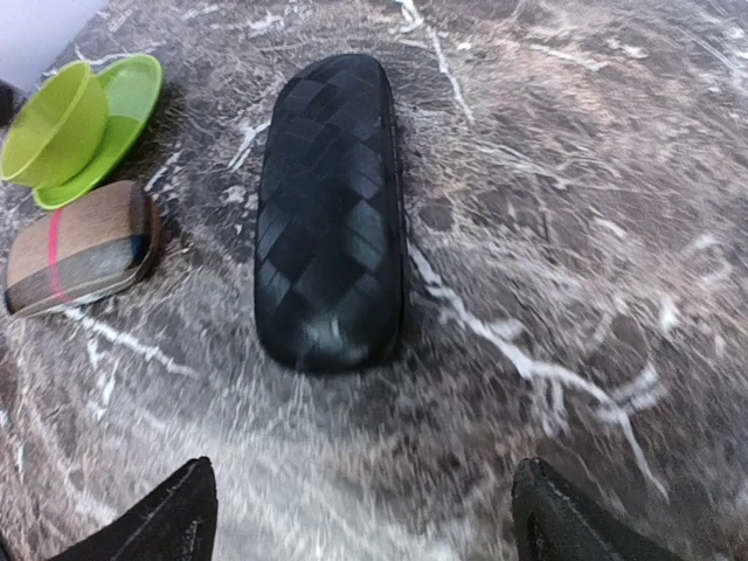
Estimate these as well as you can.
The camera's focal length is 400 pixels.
The gripper is lined up with the plate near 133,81 once it moves 19 cm to the left and 12 cm up.
The planar move that aligns the end effector with the brown striped case near 82,254 is 16 cm to the left and 2 cm up.
To aim the arm at the bowl near 55,133, jog it 21 cm to the left and 9 cm up.
Straight-line range from the fingertips to the black chequered case near 331,248: 8 cm.
Ignoring sideways offset, the brown striped case near 82,254 is ahead of the fingertips along the approach axis by 11 cm.
